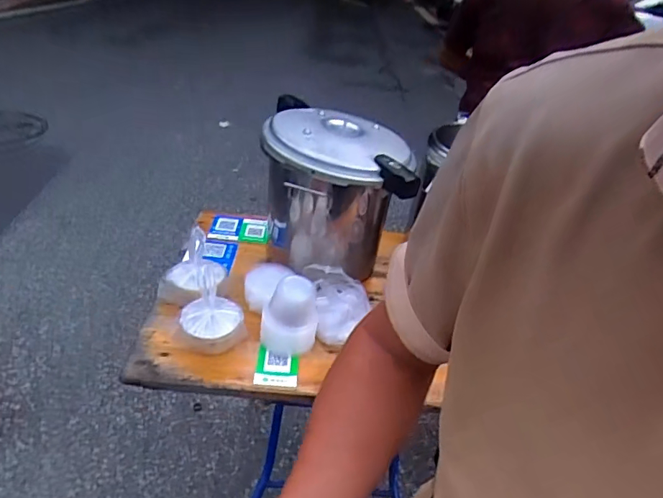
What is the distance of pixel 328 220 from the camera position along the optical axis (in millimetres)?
1168

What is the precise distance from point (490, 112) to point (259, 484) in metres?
1.419

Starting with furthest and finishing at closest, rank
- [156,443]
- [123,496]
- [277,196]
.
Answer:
[156,443], [123,496], [277,196]

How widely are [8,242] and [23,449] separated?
4.249ft

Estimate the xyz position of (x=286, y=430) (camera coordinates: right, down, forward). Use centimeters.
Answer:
(-15.5, 62.7, 166.6)

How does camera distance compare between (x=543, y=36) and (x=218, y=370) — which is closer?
(x=218, y=370)

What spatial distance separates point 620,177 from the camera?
0.715 feet

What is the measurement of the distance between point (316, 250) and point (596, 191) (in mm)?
963

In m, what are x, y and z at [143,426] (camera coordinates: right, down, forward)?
(-0.638, 0.601, 1.637)

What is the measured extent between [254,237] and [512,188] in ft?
3.725

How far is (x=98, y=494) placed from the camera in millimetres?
1432

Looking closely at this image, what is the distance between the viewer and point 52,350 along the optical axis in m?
1.886

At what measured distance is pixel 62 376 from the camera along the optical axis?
178.8 cm

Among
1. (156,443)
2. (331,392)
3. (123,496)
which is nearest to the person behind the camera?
(331,392)

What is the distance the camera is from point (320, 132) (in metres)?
1.072

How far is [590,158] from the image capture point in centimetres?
22.2

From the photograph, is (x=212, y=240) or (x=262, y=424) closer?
(x=212, y=240)

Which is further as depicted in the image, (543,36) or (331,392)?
(543,36)

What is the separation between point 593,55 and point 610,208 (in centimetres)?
7.7

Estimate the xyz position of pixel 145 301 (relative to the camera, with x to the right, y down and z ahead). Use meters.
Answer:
(-0.813, 0.231, 2.110)

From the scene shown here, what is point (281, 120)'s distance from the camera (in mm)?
1101

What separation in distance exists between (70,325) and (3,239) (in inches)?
31.38

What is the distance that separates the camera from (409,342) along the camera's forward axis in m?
0.400
